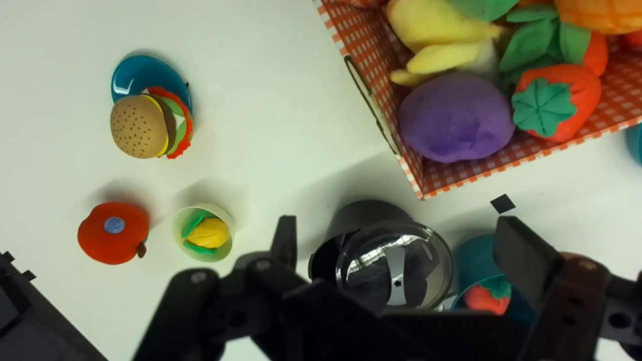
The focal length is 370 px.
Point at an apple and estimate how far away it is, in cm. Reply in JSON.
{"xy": [114, 235], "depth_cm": 44.0}
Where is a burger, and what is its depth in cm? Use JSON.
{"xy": [141, 127], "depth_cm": 36.0}
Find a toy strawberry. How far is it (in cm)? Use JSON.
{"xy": [486, 300], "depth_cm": 39.1}
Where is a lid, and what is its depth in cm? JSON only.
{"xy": [395, 266], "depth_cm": 33.8}
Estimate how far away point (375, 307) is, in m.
0.351
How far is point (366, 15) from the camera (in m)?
0.316
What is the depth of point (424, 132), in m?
0.269
